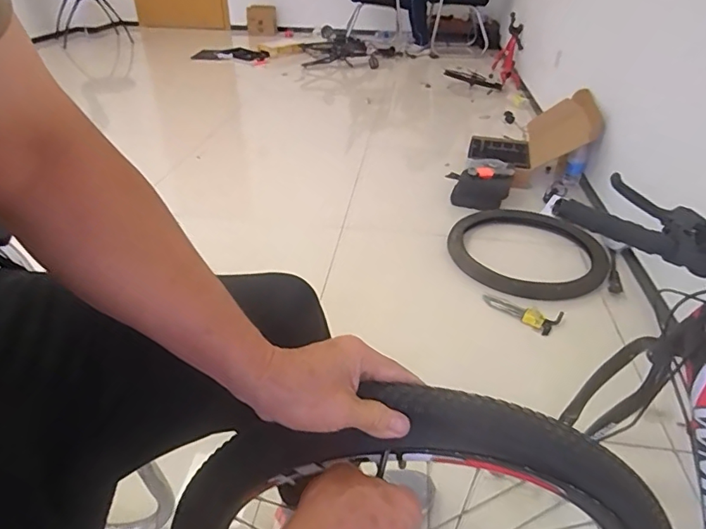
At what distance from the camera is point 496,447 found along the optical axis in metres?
0.411

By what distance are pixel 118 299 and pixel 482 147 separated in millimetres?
2179

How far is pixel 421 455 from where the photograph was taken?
0.427 meters

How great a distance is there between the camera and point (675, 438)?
101.5 centimetres

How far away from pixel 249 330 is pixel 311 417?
8.3 centimetres

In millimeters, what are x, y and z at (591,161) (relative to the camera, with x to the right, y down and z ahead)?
(853, -370, 1785)

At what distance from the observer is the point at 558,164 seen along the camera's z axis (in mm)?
2194

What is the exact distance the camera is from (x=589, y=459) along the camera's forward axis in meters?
0.417

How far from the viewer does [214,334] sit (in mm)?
371

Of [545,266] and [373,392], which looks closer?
[373,392]

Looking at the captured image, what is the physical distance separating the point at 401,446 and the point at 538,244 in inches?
55.61

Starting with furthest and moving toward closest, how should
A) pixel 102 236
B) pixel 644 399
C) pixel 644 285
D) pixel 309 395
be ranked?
pixel 644 285 > pixel 644 399 > pixel 309 395 > pixel 102 236

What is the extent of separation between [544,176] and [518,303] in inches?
38.88

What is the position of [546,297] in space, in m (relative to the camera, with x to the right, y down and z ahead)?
(0.547, 0.094, 1.414)

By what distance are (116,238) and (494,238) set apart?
1.550 metres

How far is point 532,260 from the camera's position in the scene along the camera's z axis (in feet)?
5.242

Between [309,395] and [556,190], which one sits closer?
[309,395]

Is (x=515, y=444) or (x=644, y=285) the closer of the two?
(x=515, y=444)

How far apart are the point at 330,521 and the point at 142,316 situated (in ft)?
0.643

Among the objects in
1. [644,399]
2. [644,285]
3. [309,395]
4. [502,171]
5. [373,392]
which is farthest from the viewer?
[502,171]

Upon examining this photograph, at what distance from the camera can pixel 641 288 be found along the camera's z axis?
4.639 feet

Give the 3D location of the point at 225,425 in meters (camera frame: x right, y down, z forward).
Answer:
(-0.144, 0.182, 0.564)

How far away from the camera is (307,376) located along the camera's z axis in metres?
0.387
